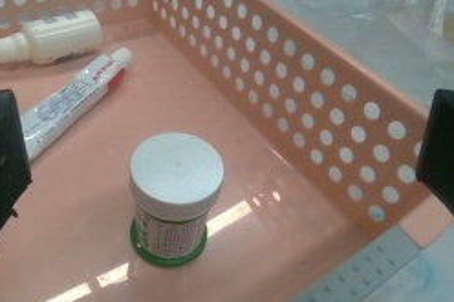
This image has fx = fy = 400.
Judging from the image, the small round jar located at (178, 169) is about 0.07 m long.
The estimated width of the small round jar located at (178, 169) is 0.03 m.
Ranking the basket located at (238, 79) and the small round jar located at (178, 169) by depth, the farther comes out as the basket.
